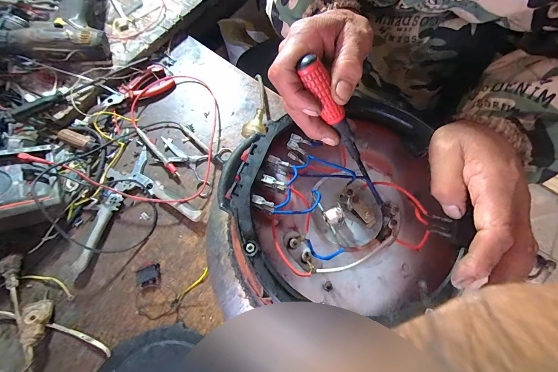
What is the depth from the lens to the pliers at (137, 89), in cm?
51.1
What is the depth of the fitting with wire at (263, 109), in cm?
52.0
